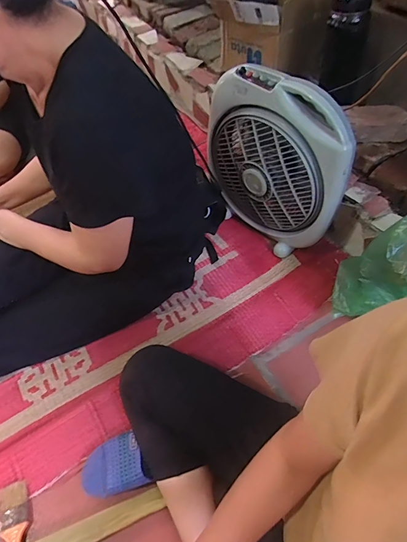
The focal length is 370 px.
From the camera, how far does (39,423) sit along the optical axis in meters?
0.699

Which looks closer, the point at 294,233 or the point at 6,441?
the point at 6,441

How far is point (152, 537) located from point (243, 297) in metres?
0.495

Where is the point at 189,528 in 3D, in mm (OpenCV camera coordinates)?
(-21, 376, 536)

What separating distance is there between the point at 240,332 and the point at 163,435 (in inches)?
11.76

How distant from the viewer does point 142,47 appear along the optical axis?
1426mm

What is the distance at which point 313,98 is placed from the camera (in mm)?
659

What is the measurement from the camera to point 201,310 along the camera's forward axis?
2.785 ft

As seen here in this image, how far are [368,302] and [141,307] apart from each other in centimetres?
47.0

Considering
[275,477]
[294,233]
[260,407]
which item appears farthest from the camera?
[294,233]

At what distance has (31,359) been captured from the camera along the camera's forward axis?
75.3cm

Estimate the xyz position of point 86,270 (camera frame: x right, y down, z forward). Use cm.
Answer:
(-21.0, -0.2, 66.1)

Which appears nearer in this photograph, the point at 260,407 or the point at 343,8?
the point at 260,407

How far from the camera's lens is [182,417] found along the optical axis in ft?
1.913

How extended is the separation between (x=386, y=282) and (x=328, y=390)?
0.471 m

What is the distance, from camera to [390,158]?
0.947 meters

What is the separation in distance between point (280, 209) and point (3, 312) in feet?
2.010

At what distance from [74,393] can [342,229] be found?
731 mm

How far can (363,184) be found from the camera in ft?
3.040

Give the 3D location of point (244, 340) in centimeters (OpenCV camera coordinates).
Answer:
(8.9, 15.2, 80.1)

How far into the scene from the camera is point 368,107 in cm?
96.1

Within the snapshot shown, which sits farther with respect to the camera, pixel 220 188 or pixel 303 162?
pixel 220 188

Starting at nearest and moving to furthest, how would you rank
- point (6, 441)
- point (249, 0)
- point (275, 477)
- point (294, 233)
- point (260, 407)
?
point (275, 477), point (260, 407), point (6, 441), point (294, 233), point (249, 0)
